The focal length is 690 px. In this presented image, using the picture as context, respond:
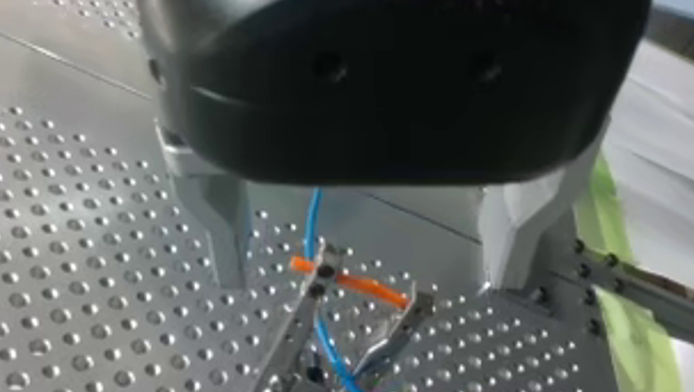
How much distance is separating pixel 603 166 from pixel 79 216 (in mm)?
508

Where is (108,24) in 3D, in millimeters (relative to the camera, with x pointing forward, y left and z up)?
(534, 182, 131)

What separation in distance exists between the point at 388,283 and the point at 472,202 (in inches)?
5.58

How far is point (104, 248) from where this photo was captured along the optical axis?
0.36 m

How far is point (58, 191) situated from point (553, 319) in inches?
12.87

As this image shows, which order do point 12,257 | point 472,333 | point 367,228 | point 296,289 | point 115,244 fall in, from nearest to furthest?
1. point 12,257
2. point 115,244
3. point 296,289
4. point 472,333
5. point 367,228

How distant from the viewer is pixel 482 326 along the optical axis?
44.0 centimetres

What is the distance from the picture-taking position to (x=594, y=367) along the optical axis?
1.488ft

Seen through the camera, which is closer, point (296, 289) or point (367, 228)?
point (296, 289)

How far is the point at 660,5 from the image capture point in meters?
1.10

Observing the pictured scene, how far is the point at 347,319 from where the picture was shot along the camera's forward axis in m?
0.40

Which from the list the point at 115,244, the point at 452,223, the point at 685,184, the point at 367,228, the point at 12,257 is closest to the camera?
the point at 12,257

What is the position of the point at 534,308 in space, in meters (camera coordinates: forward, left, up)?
(0.473, -0.127, -0.076)

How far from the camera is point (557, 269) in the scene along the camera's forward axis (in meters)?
0.52

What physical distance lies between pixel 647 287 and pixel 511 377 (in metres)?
0.20

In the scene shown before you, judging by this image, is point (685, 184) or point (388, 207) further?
point (685, 184)

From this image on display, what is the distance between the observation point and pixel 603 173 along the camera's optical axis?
680mm

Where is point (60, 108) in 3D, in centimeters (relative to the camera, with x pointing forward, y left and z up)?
(43.6, 18.0, 5.5)

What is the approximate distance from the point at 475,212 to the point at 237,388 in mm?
269

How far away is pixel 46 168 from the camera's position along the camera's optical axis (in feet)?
1.29

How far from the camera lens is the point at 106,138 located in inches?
17.05

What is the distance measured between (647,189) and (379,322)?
40.3 centimetres
